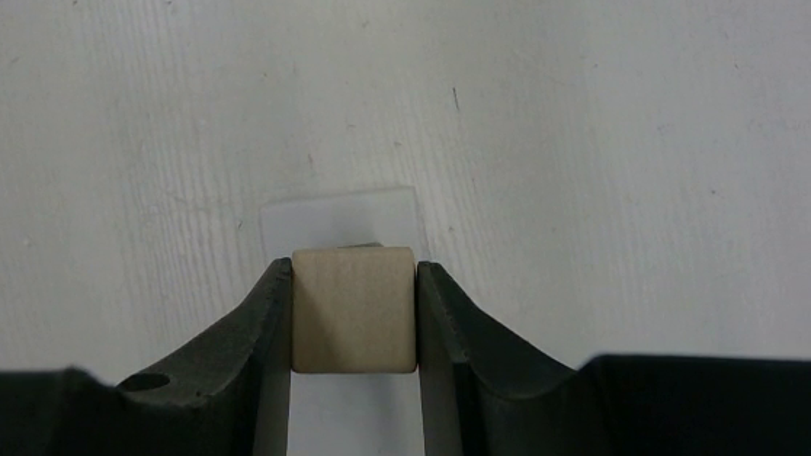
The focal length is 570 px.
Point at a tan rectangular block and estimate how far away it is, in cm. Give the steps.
Position in the image: (352, 292)
Endpoints: (354, 249), (354, 372)
Apparent size = 372 - 249 = 123 px
Real size ≈ 2.8 cm
Depth = focal length · real size / apparent size = 570 · 2.8 / 123 = 13.0 cm
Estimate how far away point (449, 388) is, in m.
0.090
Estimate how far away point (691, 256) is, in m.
0.232
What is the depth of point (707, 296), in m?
0.232
